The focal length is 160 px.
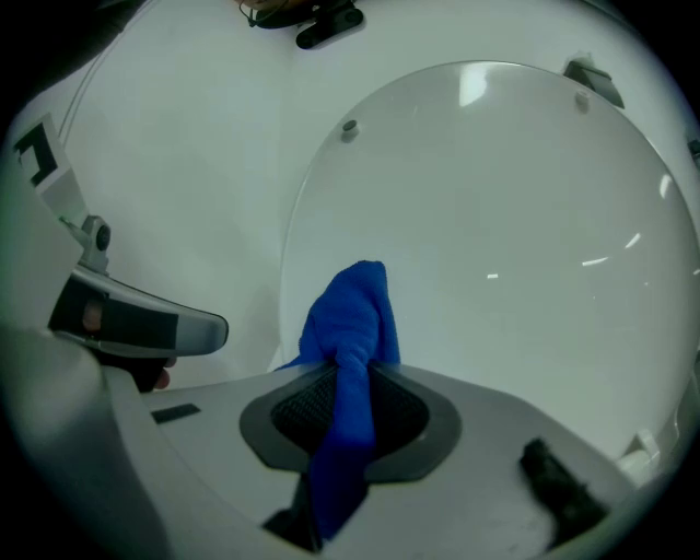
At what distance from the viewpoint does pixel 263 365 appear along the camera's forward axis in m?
0.474

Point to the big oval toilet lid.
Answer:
(492, 230)

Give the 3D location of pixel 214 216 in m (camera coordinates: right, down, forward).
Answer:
(-0.393, -0.180, 0.371)

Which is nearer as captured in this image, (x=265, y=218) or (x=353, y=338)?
(x=353, y=338)

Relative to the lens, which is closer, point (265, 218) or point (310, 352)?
point (310, 352)

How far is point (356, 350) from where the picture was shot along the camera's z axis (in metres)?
0.098

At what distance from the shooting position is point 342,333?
0.105 metres

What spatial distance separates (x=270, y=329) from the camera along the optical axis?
1.705ft

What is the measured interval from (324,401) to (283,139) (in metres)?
0.837

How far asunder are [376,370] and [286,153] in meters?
0.756

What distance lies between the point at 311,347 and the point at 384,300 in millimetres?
62

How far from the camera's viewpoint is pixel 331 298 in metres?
0.116

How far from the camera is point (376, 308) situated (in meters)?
0.113

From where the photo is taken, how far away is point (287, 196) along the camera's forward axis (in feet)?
1.763

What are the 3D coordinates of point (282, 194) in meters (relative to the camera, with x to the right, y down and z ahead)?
(-0.262, -0.318, 0.547)

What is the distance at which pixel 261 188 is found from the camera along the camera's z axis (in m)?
0.511

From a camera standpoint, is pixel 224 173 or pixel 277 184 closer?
pixel 224 173

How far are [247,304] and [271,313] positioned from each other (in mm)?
96
